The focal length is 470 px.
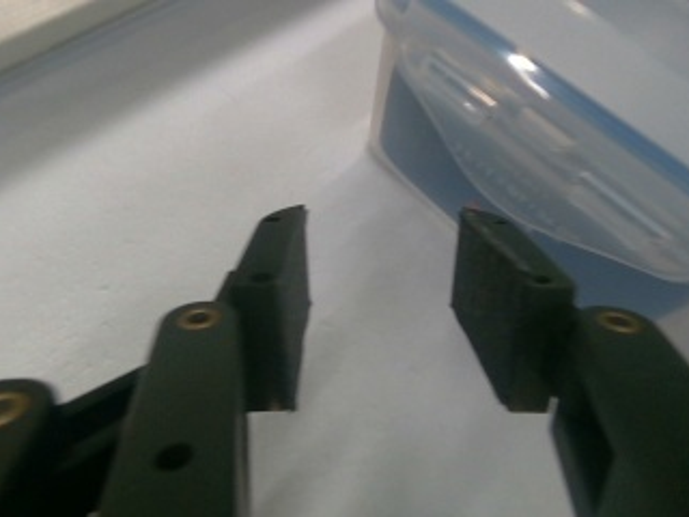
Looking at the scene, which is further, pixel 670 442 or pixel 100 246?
pixel 100 246

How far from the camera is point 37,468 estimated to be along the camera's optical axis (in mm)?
52

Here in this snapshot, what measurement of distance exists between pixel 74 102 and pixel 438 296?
146mm

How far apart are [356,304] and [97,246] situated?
0.267ft

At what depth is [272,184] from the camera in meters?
0.16

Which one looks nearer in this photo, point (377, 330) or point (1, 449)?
point (1, 449)

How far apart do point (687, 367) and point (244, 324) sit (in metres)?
0.07

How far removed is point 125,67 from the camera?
0.585ft

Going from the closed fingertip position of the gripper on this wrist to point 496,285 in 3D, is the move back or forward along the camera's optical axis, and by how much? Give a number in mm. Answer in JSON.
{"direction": "back", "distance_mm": 22}

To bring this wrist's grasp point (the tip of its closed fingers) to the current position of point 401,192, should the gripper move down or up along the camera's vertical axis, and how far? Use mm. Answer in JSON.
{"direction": "up", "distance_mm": 25}

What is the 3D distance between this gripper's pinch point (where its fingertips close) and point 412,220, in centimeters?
4.9

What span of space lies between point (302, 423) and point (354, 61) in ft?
0.46

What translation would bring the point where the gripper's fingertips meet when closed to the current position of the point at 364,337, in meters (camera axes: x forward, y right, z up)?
(0.026, -0.005, -0.021)

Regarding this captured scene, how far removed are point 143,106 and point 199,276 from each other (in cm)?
7.3

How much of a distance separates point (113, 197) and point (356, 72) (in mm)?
103

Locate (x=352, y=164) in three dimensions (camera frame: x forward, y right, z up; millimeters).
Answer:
(166, 3, 33)

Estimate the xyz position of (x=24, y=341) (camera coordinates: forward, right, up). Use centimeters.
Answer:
(13.0, -8.8, -2.3)

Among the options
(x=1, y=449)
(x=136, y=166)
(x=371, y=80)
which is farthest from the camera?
(x=371, y=80)

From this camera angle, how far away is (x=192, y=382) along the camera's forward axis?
0.06m

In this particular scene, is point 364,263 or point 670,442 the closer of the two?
point 670,442

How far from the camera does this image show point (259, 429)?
124 mm

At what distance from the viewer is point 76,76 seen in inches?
6.86

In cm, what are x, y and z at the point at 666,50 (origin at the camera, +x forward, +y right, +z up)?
(20.9, 14.7, 9.5)

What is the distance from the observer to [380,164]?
6.57 inches

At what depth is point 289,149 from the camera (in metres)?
0.17

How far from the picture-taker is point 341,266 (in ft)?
0.48

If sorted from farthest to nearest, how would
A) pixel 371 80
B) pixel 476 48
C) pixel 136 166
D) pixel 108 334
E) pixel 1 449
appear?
pixel 371 80
pixel 136 166
pixel 108 334
pixel 476 48
pixel 1 449
